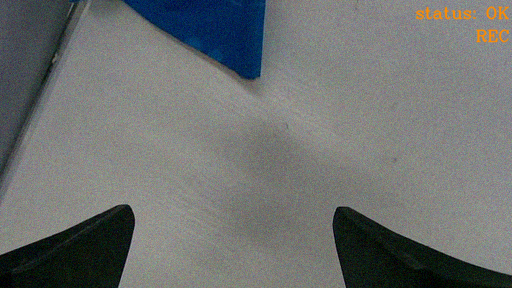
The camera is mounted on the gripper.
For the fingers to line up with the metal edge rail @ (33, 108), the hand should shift 7.4in left.
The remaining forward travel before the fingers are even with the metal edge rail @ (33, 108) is 6.2in.
